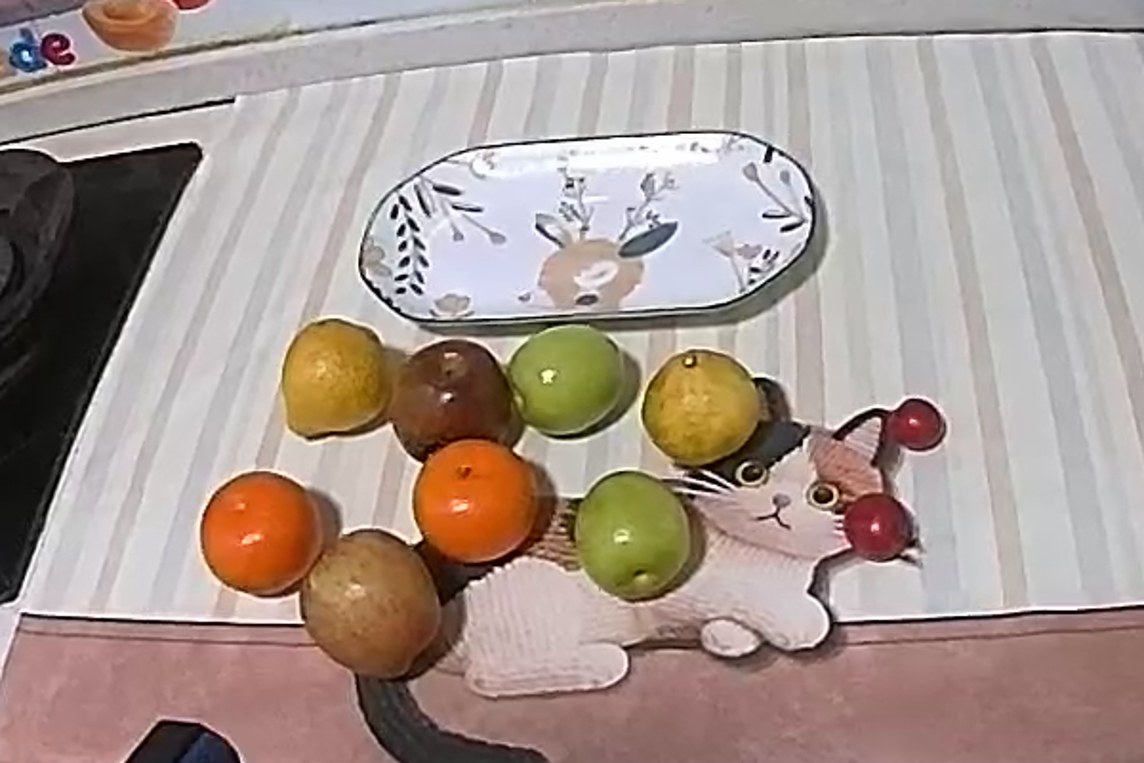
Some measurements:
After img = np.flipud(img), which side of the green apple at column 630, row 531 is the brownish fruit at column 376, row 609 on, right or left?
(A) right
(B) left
(B)
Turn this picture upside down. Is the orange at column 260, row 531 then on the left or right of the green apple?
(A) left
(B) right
(B)
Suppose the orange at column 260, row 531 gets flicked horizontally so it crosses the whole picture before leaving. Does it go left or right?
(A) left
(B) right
(B)
